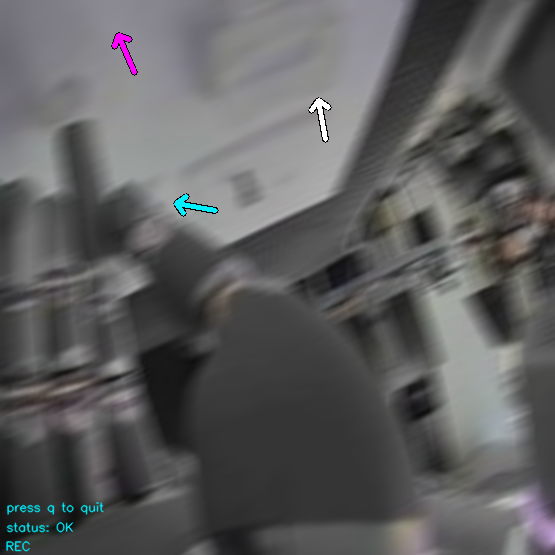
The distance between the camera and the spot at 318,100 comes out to 211 mm.
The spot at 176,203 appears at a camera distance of 231 mm.
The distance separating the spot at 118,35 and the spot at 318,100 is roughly 144 mm.
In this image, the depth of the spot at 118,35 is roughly 100 mm.
